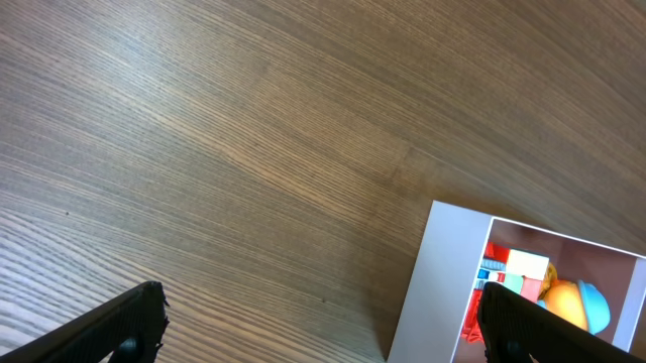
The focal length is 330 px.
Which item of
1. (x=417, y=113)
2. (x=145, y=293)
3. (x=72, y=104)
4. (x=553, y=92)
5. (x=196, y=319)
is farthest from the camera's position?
(x=553, y=92)

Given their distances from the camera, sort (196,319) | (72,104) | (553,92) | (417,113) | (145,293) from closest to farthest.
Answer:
(145,293) → (72,104) → (196,319) → (417,113) → (553,92)

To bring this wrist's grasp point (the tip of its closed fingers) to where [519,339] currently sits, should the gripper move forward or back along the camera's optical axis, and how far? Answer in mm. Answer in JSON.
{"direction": "back", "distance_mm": 19}

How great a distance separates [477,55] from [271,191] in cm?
26.2

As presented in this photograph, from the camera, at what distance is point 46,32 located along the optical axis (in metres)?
0.266

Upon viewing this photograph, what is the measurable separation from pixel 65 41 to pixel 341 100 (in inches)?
9.49

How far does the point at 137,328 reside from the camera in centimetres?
8.2

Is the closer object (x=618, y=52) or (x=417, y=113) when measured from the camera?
(x=417, y=113)

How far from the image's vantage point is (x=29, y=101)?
0.267m

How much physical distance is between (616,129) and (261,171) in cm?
42.9

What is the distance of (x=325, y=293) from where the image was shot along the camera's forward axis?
336 mm

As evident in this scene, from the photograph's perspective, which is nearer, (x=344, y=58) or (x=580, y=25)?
(x=344, y=58)

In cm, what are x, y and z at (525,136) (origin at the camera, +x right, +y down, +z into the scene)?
(23.0, -5.2, 37.0)

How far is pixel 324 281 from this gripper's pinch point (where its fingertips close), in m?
0.248

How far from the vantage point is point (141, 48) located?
0.924 feet

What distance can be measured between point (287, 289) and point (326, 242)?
0.061 m

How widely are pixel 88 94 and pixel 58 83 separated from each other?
0.024m

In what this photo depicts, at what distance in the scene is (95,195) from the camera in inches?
11.15

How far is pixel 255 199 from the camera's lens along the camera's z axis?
313 mm

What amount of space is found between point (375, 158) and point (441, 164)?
0.247 feet

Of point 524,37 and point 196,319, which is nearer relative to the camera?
point 196,319

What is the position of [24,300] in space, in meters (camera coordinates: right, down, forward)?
(-0.257, 0.102, 0.279)

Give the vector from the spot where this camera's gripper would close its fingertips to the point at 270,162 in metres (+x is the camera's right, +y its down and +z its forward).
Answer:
(-0.050, -0.053, 0.218)

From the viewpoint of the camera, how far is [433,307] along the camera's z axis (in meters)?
0.307

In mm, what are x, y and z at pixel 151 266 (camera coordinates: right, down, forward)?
(-157, 77, 298)

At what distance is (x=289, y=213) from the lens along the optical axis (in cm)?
32.1

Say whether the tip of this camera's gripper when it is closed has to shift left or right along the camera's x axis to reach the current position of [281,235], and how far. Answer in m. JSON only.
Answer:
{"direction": "left", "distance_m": 0.040}
